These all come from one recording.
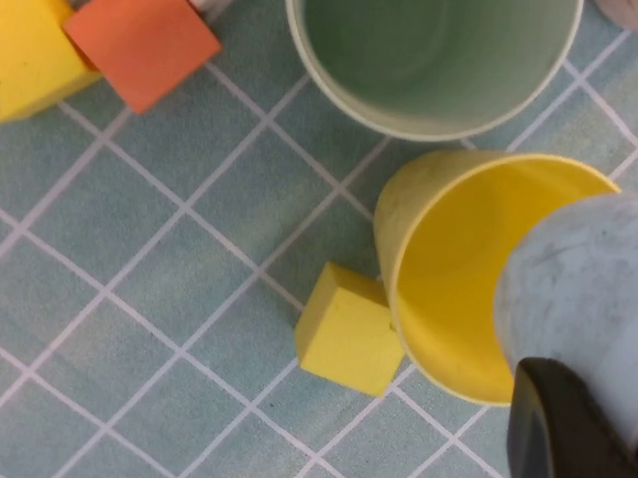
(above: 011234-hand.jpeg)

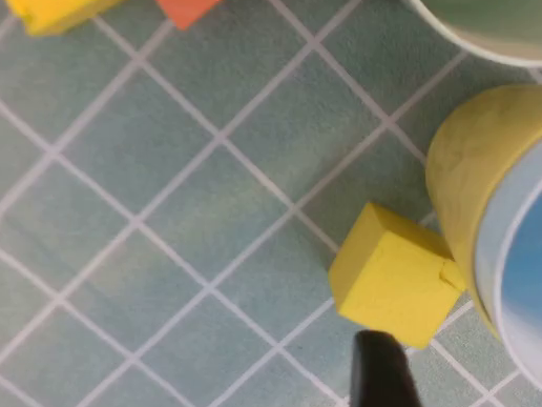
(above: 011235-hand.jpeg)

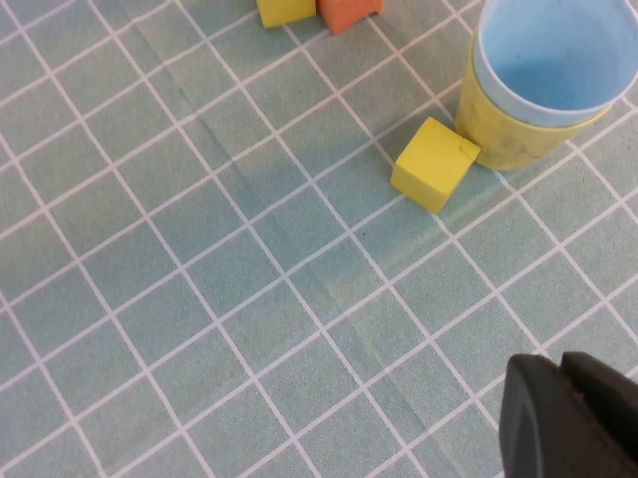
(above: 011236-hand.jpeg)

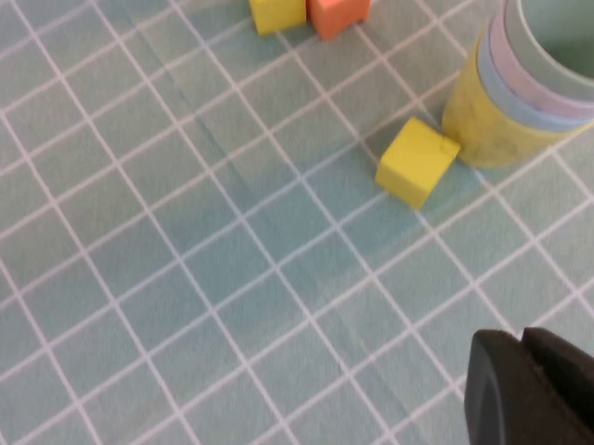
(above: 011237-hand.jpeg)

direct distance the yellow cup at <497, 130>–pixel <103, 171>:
25 cm
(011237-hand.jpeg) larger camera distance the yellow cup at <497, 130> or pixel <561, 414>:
the yellow cup at <497, 130>
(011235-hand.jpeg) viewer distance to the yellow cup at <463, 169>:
18 cm
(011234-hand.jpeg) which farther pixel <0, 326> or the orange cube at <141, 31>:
pixel <0, 326>
